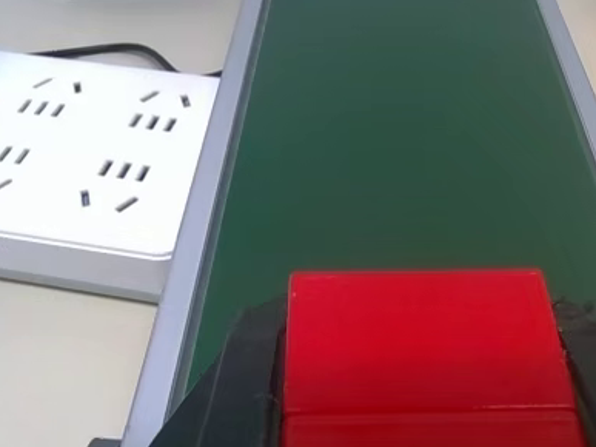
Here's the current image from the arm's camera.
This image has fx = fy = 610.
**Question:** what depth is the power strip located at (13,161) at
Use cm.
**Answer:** 21.1cm

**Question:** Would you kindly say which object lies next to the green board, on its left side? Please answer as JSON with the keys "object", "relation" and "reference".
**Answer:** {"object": "white power strip", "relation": "next to", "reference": "green board"}

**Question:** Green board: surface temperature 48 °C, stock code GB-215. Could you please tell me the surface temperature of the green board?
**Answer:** 48 °C

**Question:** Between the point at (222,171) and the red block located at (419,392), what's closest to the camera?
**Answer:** the red block located at (419,392)

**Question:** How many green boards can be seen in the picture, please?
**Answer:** There is one green board.

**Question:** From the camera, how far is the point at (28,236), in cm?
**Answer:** 18.8cm

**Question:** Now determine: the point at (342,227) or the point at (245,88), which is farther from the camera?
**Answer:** the point at (245,88)

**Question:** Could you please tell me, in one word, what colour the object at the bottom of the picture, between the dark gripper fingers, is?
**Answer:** Red

